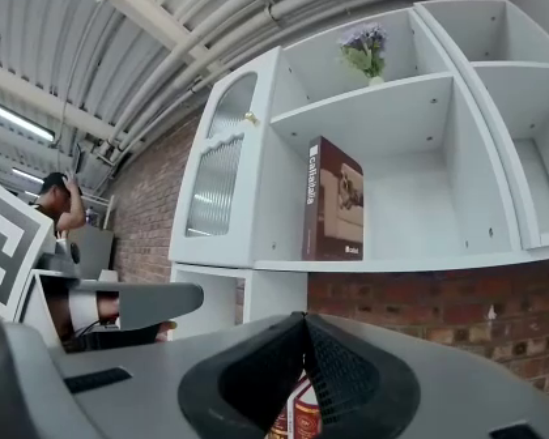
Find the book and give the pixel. (332, 203)
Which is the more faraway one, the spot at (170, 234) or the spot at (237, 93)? The spot at (170, 234).
